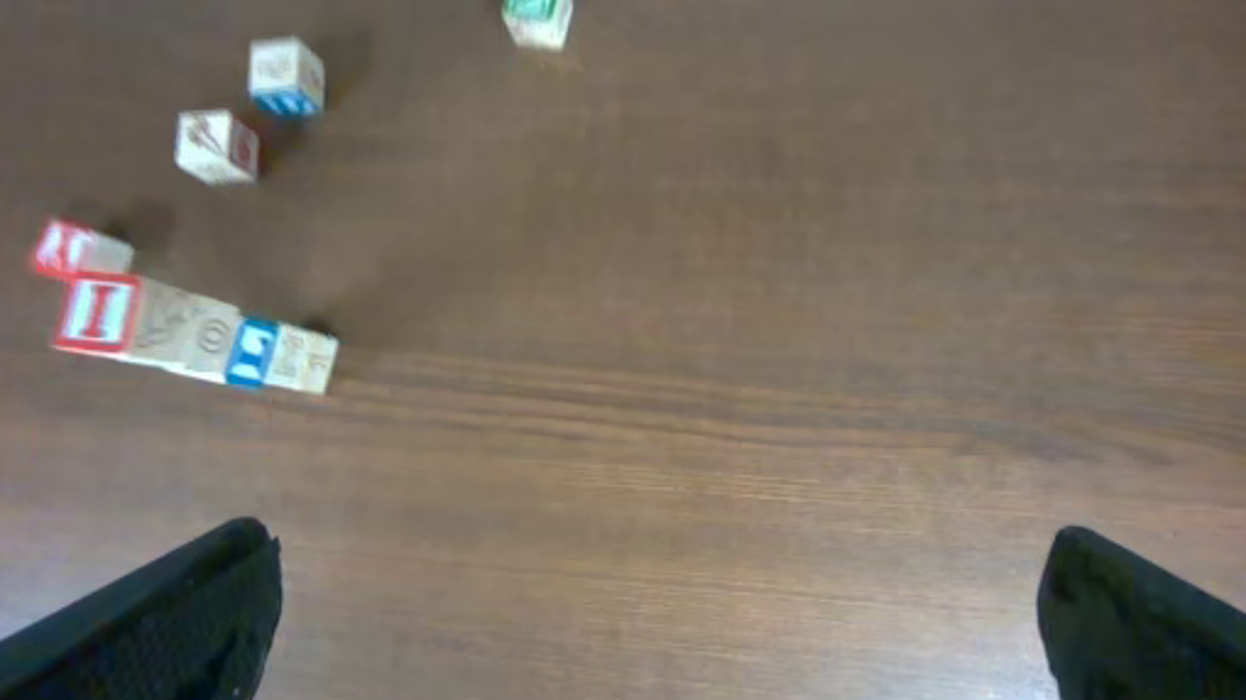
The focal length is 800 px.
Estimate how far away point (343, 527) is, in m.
0.41
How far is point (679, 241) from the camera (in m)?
0.43
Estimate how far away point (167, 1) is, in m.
0.50
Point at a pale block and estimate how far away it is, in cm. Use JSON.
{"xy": [214, 140], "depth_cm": 44.0}
